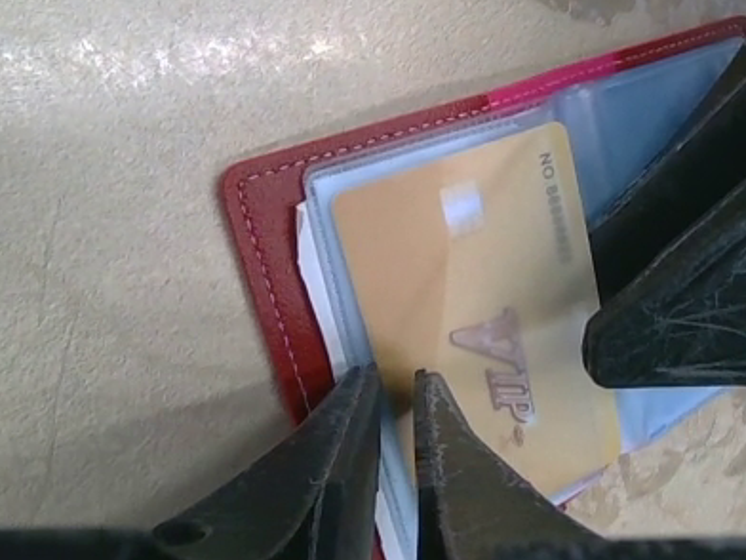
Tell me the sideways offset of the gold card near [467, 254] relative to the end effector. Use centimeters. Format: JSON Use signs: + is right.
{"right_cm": 1.5}
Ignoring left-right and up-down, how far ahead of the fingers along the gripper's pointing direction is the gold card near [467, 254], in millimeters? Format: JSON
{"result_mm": 23}
